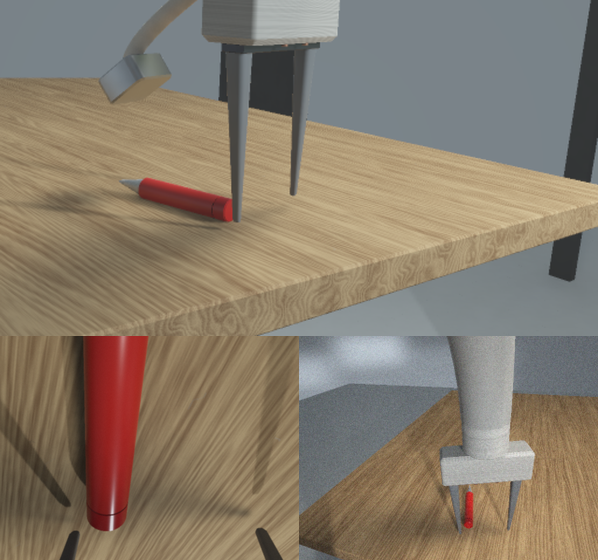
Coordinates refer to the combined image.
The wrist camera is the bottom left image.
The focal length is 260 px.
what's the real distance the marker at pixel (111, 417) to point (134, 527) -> Around 8.2 cm
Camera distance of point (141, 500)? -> Around 12.9 cm
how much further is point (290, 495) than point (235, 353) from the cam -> Around 4.5 cm
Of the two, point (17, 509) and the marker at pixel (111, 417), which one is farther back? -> Point (17, 509)
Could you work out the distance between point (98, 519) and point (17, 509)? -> Around 4.8 cm
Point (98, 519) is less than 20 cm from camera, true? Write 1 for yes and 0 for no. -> 1
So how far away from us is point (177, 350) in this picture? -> Around 8.5 cm
